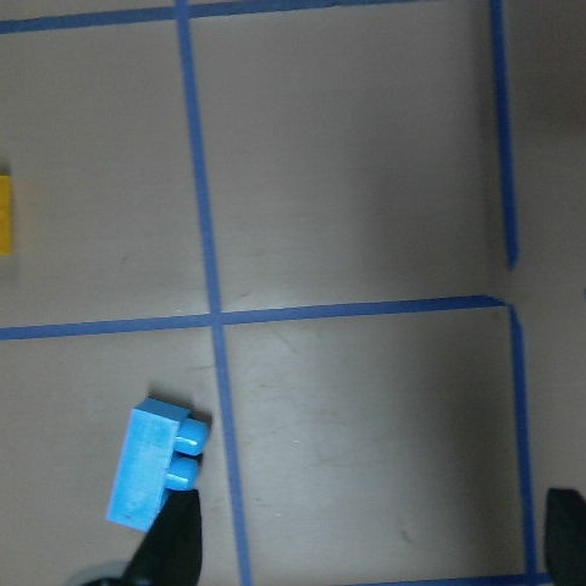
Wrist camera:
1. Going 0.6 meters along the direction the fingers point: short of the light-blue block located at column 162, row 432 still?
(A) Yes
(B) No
(B) No
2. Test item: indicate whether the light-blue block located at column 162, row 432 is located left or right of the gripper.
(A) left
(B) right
(A) left
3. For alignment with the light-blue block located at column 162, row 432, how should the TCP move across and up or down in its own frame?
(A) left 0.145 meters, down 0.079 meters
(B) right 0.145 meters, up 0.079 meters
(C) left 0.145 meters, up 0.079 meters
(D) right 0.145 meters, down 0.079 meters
(A) left 0.145 meters, down 0.079 meters
